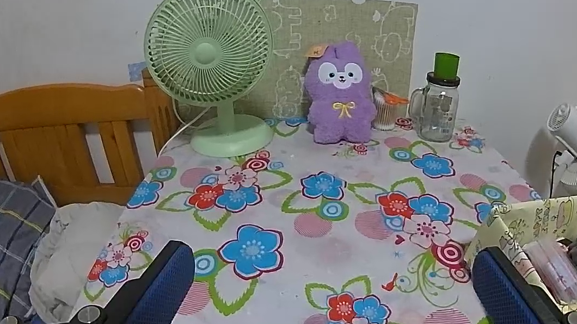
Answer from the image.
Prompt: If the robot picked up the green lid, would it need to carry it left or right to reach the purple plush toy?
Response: left

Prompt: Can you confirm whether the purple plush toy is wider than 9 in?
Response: no

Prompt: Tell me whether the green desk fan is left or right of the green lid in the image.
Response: left

